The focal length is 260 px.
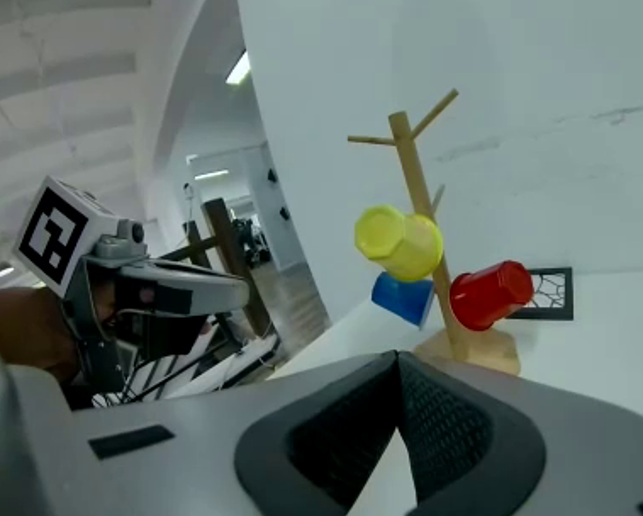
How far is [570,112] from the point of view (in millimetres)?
245

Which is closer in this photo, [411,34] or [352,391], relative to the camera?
[352,391]

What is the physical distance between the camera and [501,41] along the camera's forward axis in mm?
280

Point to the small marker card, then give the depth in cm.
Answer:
[547, 296], 32.1 cm

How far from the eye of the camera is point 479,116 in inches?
14.69

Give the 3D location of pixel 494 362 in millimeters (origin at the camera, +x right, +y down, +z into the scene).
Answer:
(216, 145, 275)

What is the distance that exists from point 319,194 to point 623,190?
2.577 ft

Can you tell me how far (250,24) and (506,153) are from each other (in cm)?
106.4

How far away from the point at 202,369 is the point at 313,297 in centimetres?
141.9

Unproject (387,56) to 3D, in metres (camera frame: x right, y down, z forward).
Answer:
(0.122, -0.452, 0.464)

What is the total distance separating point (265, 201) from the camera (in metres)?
4.907

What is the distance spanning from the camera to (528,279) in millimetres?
204

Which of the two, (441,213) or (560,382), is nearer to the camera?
(560,382)

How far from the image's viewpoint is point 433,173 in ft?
1.637

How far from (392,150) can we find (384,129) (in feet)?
0.178

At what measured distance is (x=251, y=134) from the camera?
14.698 feet

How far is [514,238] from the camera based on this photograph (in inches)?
16.08

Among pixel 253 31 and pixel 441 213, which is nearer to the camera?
pixel 441 213
